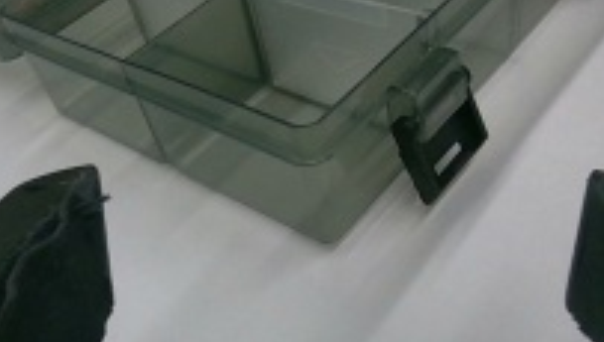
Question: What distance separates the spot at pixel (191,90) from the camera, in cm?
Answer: Around 15.9 cm.

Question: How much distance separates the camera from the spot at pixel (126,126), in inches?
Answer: Looks like 8.0 in.

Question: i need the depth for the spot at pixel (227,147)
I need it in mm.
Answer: I'd say 170 mm.

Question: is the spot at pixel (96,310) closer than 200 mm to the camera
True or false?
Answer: true

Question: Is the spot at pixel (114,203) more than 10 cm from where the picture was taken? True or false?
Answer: true

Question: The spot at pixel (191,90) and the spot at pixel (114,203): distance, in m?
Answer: The distance is about 0.056 m.

